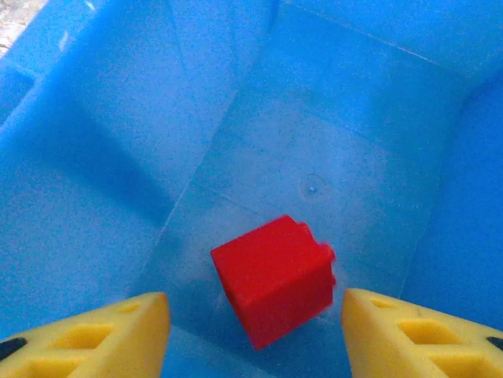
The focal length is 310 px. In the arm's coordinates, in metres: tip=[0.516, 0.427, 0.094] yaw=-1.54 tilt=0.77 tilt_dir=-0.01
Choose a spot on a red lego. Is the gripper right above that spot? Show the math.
Red lego: at (275, 271)
Where the gripper would land: (254, 304)
Gap right in the image: about 0.007 m
Gap up in the image: about 0.012 m
Image right, in the arm's axes = (cos(yaw), sin(yaw)) = (cos(-1.54), sin(-1.54)) = (0.031, -1.000)
Image up, in the arm's axes = (-sin(yaw), cos(yaw)) = (1.000, 0.031)
Move = gap right * image right + gap up * image up = 0.007 * (0.031, -1.000) + 0.012 * (1.000, 0.031) = (0.012, -0.007) m
New position = tip + move = (0.516, 0.427) + (0.012, -0.007) = (0.528, 0.420) m
Length of the move = sqrt(0.012^2 + (-0.007)^2) = 0.014 m
Lined up (within 0.02 m)? 0.014 < 0.02, so yes
